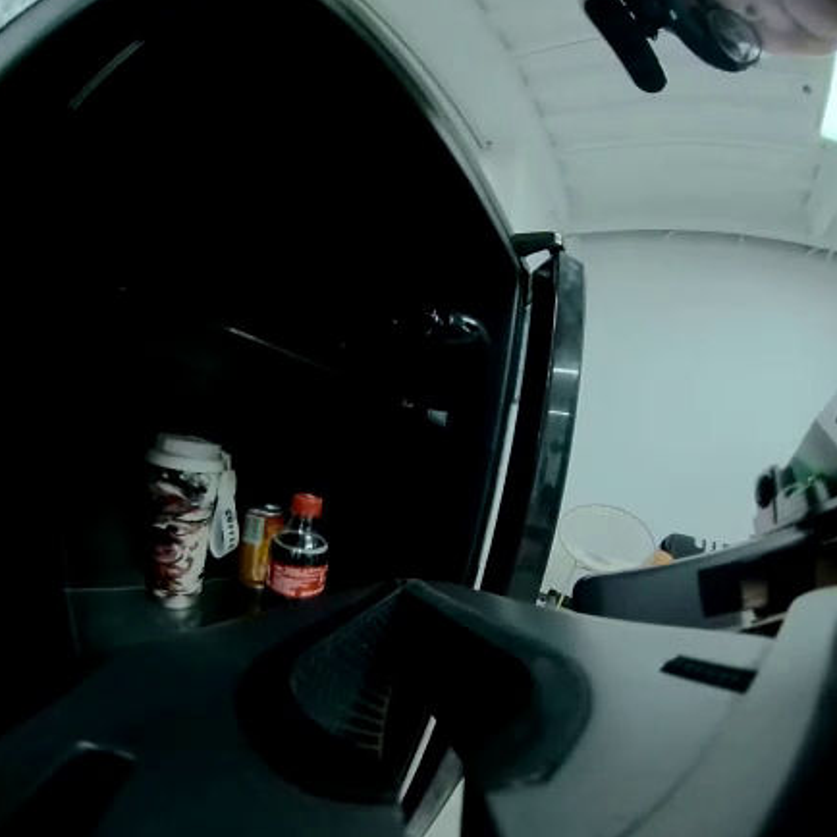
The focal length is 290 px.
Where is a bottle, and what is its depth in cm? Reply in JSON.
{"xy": [297, 548], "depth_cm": 25.2}
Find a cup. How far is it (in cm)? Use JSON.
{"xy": [180, 521], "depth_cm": 25.0}
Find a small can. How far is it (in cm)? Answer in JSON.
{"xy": [257, 544], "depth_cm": 34.3}
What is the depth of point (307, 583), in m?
0.250
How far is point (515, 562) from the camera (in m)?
0.228
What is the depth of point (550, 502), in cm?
23.4
